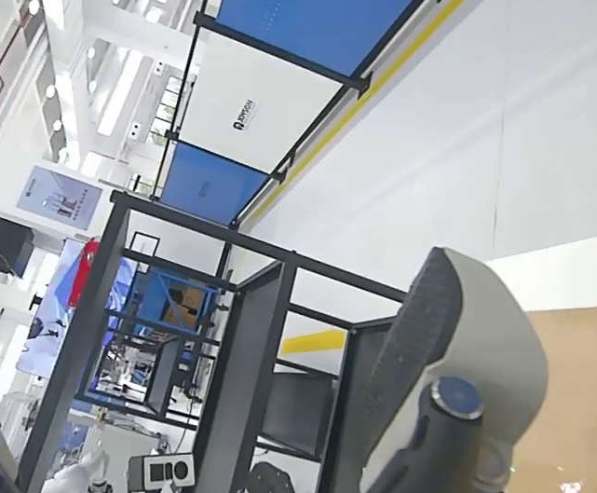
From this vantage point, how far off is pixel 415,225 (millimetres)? about 1920 millimetres
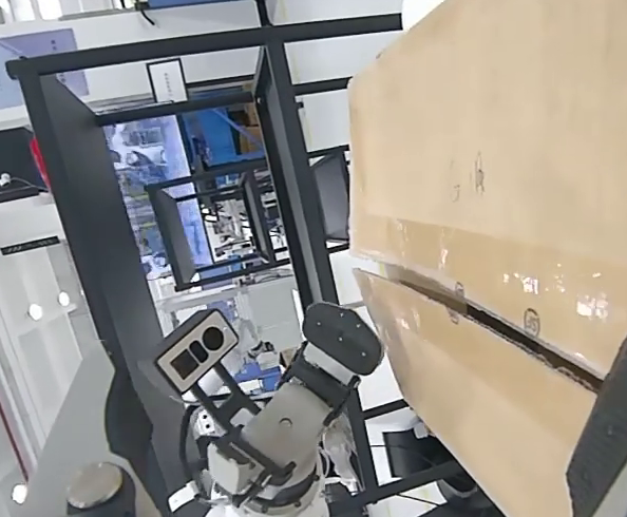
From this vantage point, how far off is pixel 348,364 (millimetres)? about 334 millimetres
